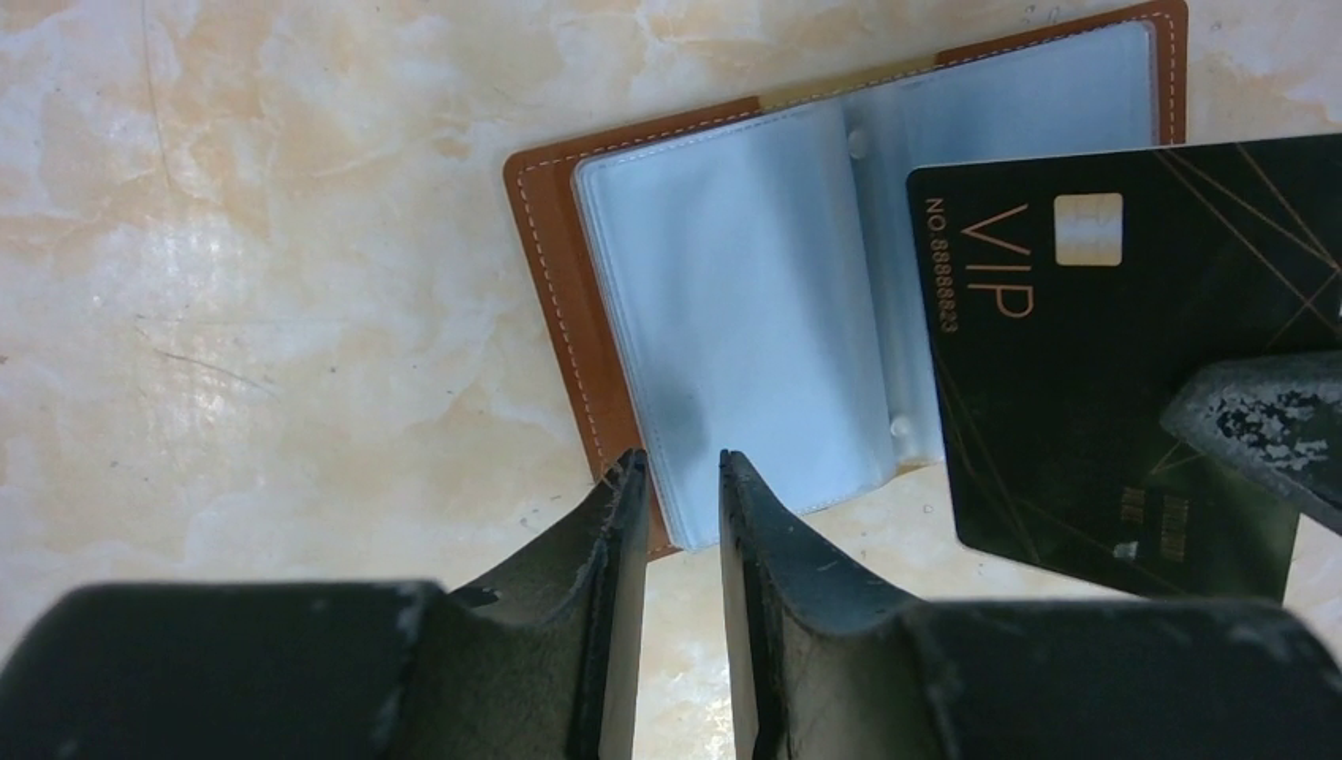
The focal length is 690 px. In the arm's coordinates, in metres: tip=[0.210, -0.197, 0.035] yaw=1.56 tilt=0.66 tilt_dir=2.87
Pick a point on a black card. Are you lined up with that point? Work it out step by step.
Black card: at (1125, 268)
Going straight down, the gripper lands at: (667, 442)
Offset right in the image ~ 0.056 m
Offset up in the image ~ 0.047 m
Image right, in the arm's axes = (cos(yaw), sin(yaw)) = (cos(1.56), sin(1.56)) = (0.011, 1.000)
Image up, in the arm's axes = (-sin(yaw), cos(yaw)) = (-1.000, 0.011)
Move = offset right * image right + offset up * image up = 0.056 * (0.011, 1.000) + 0.047 * (-1.000, 0.011) = (-0.046, 0.057) m
New position = tip + move = (0.210, -0.197) + (-0.046, 0.057) = (0.164, -0.140) m
Distance to move = sqrt((-0.046)**2 + 0.057**2) = 0.073 m
Lined up (within 0.02 m)? 0.073 >= 0.02, so no
